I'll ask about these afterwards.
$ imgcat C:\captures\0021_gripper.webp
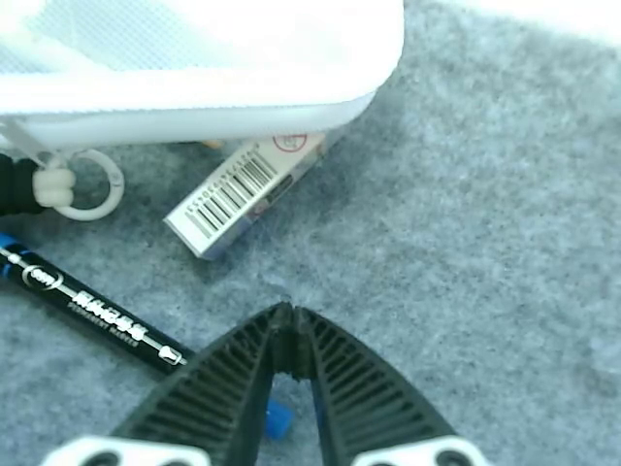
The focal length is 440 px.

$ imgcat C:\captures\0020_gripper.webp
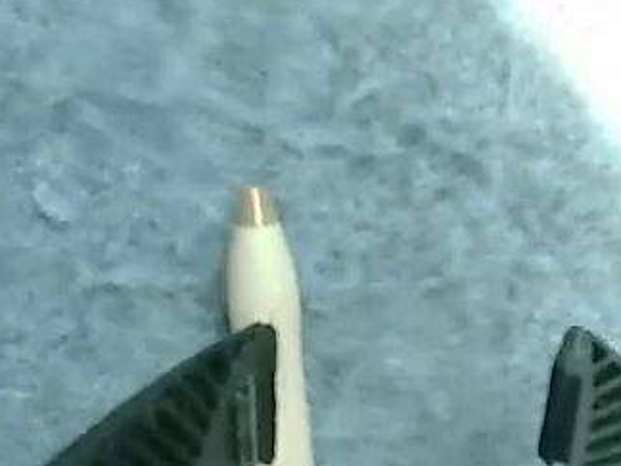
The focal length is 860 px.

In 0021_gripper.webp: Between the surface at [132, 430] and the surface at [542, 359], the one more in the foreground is the surface at [132, 430].
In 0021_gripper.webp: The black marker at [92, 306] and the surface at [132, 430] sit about 5.9 centimetres from each other.
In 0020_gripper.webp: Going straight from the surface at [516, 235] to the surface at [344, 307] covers 3.0 centimetres.
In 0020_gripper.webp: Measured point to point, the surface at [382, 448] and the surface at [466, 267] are 3.2 centimetres apart.
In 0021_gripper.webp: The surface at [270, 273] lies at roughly 13.6 centimetres from the camera.
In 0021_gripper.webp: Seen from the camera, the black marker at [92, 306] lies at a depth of 12.8 centimetres.
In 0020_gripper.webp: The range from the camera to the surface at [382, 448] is 14.1 centimetres.
